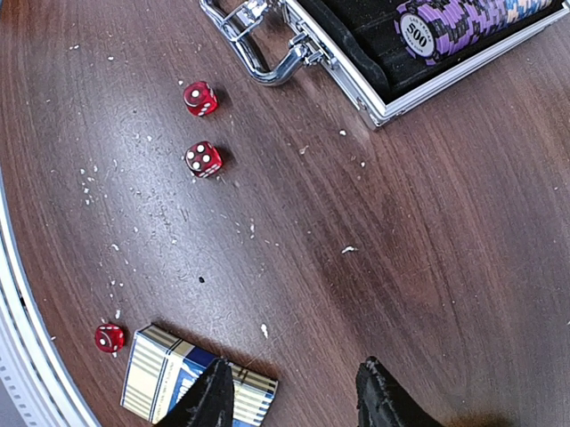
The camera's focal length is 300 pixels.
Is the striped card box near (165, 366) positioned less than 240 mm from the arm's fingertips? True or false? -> true
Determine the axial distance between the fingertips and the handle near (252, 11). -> 126 mm
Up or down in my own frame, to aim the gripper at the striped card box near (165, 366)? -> down
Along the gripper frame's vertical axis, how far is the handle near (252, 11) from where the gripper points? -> up by 136 mm
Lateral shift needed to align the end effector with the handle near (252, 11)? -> left by 24 mm
